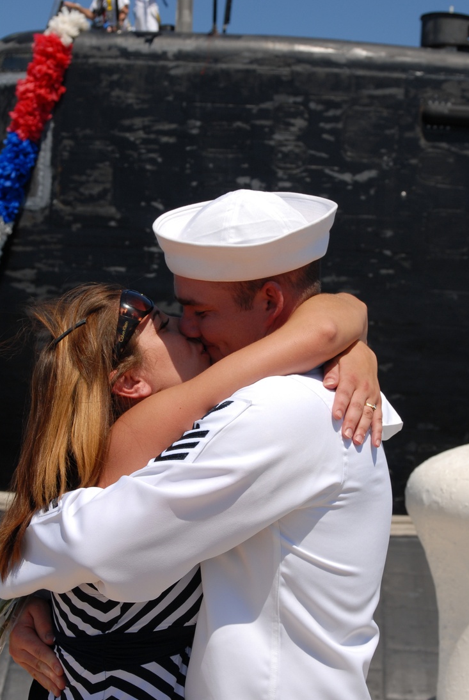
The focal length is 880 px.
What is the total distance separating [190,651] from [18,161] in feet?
15.4

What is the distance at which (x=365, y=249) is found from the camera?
18.3 feet

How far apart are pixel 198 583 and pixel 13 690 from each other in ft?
9.96

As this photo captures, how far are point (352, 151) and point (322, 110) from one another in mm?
318

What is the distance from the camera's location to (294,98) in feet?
18.1

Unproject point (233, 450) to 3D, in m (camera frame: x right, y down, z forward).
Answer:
(0.00, 0.15, 1.29)

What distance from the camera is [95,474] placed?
1508 mm

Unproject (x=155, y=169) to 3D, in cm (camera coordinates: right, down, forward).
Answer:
(-50, -114, 556)

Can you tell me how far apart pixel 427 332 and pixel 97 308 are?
427 cm

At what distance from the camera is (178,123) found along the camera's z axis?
552 cm

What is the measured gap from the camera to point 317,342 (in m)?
1.48

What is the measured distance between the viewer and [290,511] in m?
1.35

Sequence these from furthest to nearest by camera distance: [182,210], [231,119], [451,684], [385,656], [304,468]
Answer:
1. [231,119]
2. [385,656]
3. [451,684]
4. [182,210]
5. [304,468]

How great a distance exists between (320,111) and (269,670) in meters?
4.64

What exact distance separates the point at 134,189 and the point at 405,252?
1756 millimetres

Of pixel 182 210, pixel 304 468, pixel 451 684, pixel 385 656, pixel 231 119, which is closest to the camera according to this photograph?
pixel 304 468

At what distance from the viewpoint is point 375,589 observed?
4.87ft

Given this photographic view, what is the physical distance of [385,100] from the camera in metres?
5.56

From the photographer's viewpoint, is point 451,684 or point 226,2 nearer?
point 451,684

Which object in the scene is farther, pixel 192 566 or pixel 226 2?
pixel 226 2

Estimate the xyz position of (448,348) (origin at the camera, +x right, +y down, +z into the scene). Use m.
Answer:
(1.36, -0.01, 5.63)

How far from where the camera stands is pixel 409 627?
15.4 feet

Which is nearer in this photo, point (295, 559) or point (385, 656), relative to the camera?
point (295, 559)
